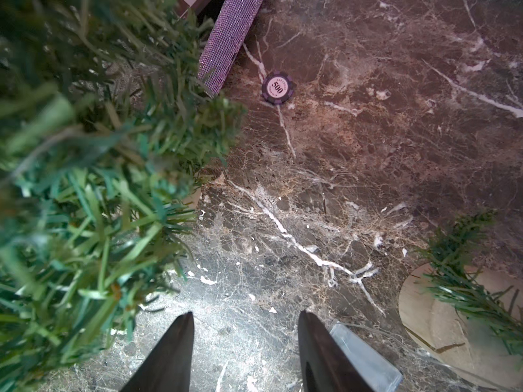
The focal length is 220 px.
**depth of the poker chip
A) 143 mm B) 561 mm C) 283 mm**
C

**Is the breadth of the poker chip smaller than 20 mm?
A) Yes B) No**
B

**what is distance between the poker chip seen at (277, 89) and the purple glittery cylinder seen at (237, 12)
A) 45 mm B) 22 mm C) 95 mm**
C

